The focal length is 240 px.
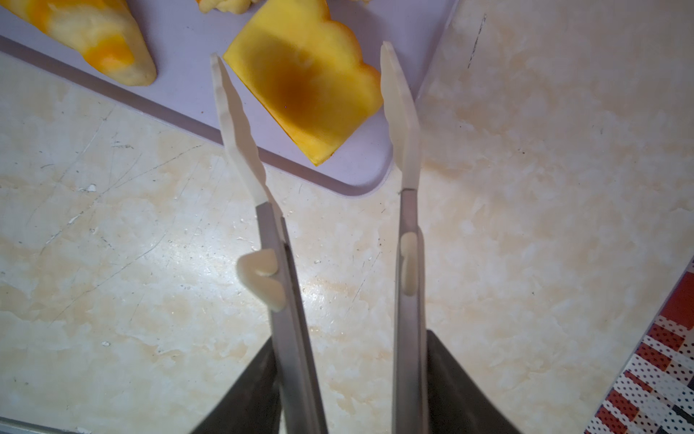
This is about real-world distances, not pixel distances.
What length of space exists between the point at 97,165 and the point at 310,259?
0.196m

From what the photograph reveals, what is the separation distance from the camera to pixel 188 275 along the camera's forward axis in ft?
0.760

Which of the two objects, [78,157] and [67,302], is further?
[67,302]

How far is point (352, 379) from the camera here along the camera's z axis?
0.275 meters

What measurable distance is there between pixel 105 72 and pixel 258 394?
231mm

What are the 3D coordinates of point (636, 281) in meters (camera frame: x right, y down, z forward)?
(0.342, 0.076, 0.289)

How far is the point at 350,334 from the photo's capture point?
0.263 metres

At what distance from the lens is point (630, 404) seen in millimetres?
330

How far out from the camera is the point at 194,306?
0.781ft

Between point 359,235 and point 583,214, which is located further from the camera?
point 583,214

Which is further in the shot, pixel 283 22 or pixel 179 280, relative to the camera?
pixel 179 280

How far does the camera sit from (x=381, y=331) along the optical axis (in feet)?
0.874

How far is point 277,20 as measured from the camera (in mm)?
160

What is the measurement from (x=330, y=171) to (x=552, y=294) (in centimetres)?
28.5

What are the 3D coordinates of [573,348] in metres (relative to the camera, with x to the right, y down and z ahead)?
(0.278, 0.156, 0.300)

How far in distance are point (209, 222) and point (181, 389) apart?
0.567ft

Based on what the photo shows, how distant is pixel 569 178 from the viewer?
0.828 feet

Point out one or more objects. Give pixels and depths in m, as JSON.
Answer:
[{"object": "toast block", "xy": [308, 86], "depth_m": 0.171}]
